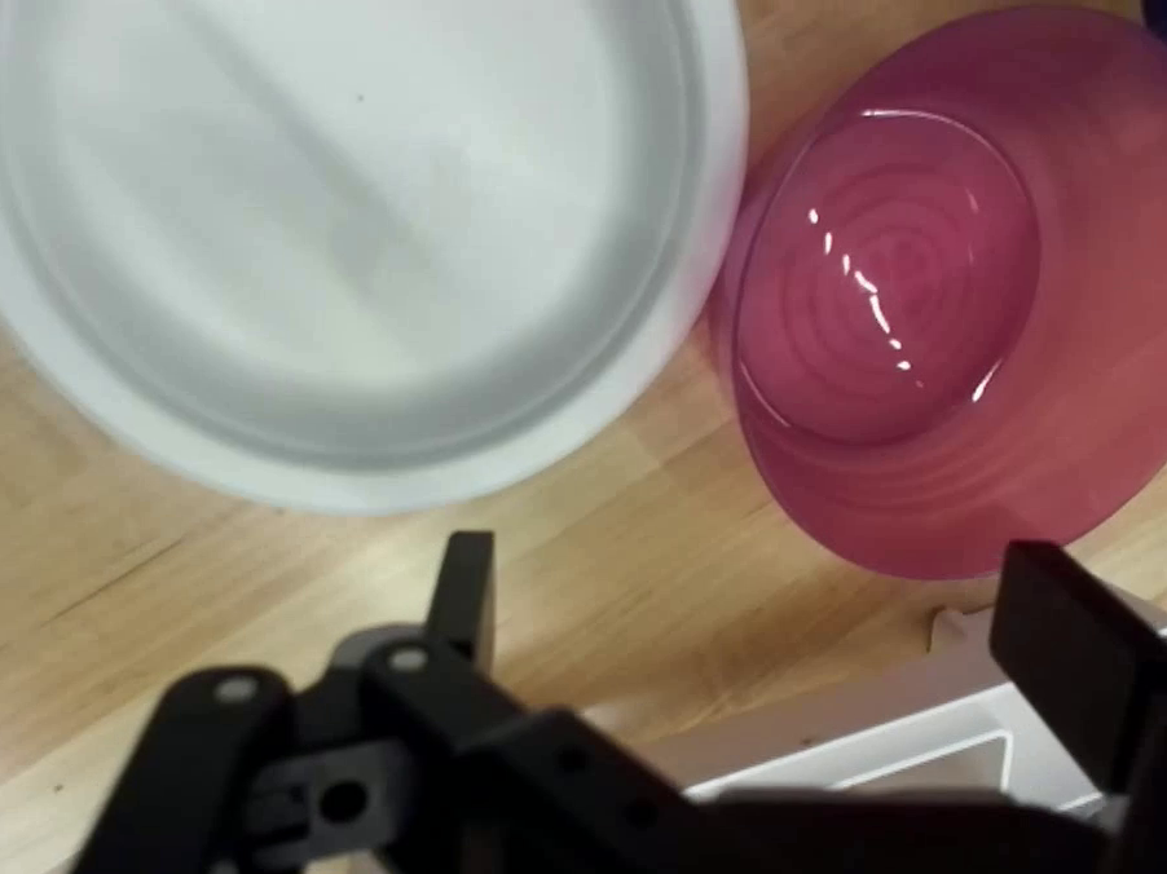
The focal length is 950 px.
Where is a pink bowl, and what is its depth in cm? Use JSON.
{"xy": [985, 279], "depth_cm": 24.7}
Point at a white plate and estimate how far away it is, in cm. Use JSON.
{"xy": [342, 221], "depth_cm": 20.2}
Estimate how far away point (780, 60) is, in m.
0.217
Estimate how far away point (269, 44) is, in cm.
18.9
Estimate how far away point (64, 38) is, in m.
0.179
